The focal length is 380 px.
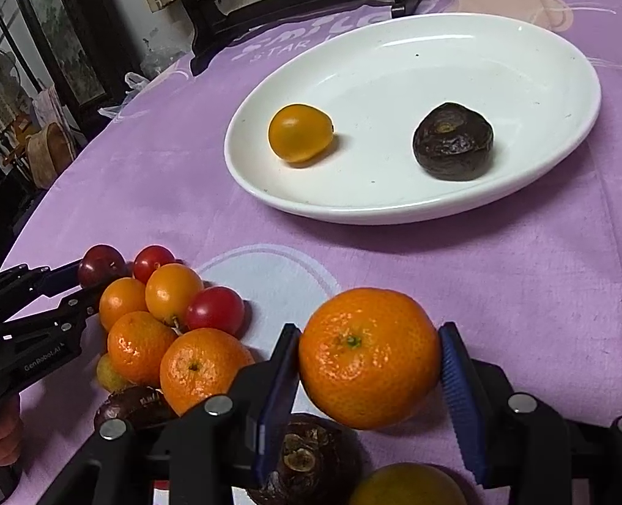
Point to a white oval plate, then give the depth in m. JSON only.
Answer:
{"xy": [500, 47], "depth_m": 0.244}

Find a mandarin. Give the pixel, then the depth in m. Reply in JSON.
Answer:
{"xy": [369, 359], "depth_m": 0.097}

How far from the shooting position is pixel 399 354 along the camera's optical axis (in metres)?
0.097

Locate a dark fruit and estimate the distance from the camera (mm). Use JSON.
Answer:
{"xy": [451, 140], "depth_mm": 175}

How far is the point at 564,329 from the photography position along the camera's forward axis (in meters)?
0.122

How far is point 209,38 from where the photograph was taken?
0.548 m

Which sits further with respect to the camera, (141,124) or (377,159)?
(141,124)

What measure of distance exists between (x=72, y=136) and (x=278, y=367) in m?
2.112

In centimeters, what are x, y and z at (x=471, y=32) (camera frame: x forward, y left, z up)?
(26.3, -13.2, 19.2)

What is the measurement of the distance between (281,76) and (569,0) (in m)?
0.323

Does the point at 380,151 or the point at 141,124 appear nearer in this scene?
the point at 380,151

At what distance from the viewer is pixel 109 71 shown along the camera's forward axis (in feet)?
4.302

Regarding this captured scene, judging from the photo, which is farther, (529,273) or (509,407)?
(529,273)

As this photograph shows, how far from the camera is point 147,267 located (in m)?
0.221

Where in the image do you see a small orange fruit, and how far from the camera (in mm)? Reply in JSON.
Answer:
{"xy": [299, 132], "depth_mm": 226}

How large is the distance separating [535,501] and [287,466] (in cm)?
9.3

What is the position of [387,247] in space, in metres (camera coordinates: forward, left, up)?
(0.185, -0.038, 0.002)

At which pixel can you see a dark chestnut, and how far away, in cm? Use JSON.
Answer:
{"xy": [311, 469], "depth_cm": 11.6}

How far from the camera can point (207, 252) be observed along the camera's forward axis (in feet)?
0.787

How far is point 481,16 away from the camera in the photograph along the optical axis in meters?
0.253

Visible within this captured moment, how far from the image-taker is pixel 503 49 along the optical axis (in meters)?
0.241

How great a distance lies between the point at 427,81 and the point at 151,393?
282mm
